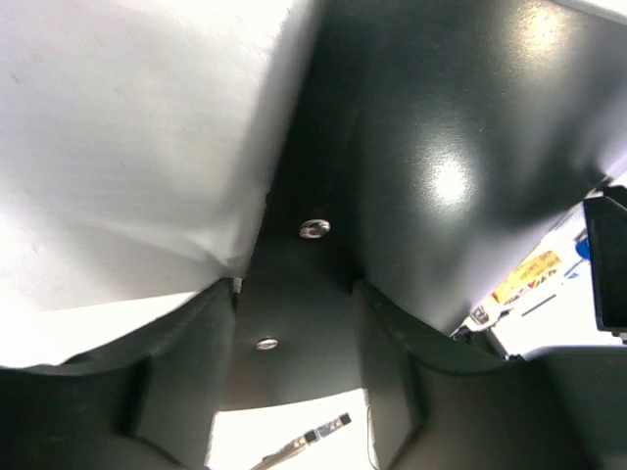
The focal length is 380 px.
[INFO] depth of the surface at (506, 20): 9.2 cm.
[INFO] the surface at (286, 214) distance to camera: 11.7 cm.
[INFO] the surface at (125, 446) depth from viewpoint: 6.4 cm.
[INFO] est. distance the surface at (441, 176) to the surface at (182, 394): 10.4 cm.
